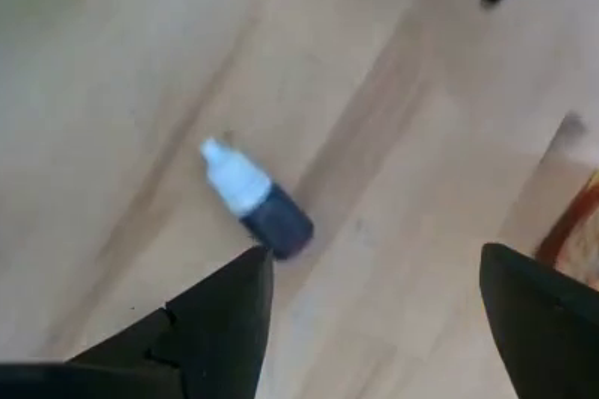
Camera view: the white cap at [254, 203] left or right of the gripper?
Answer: Left.
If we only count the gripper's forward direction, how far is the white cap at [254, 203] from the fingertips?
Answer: Approximately 5.3 cm.
